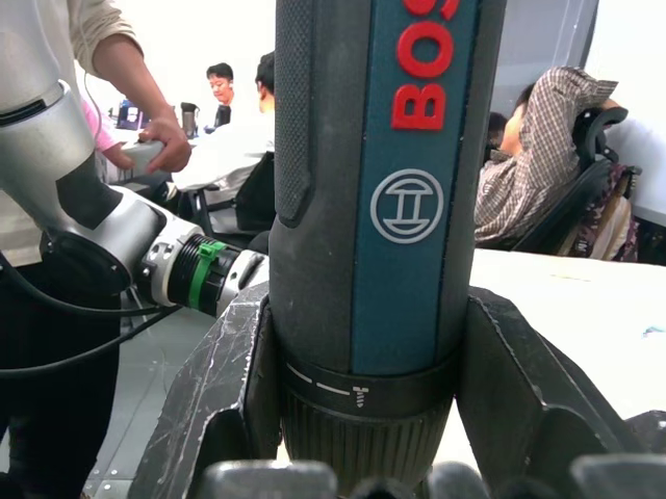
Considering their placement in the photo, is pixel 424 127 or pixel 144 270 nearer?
pixel 424 127

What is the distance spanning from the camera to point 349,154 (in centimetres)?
6.1

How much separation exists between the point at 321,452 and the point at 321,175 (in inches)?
2.22

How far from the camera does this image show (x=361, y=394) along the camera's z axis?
72 mm

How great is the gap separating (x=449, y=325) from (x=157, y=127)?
69.3 cm

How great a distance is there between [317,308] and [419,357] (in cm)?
2.0

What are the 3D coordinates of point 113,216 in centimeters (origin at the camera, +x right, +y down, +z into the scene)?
(-15.0, -1.9, 27.9)

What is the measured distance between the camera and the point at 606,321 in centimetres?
46.2

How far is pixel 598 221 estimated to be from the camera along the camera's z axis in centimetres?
94.6

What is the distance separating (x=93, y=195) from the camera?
267 millimetres

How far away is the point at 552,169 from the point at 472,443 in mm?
992

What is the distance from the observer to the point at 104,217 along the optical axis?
275 millimetres

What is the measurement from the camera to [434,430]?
0.274ft

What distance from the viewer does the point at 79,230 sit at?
0.877 feet

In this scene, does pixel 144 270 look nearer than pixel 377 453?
No

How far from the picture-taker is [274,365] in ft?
0.258

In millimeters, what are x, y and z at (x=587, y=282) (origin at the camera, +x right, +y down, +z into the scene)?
(363, 53, 584)

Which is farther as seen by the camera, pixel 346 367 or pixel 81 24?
pixel 81 24

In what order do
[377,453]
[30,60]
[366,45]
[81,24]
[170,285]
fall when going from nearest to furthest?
[366,45] → [377,453] → [30,60] → [170,285] → [81,24]

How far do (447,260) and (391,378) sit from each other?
2.3 centimetres

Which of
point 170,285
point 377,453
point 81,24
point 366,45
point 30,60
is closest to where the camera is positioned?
point 366,45

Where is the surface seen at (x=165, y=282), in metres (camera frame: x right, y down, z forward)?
(-0.119, 0.026, 0.290)
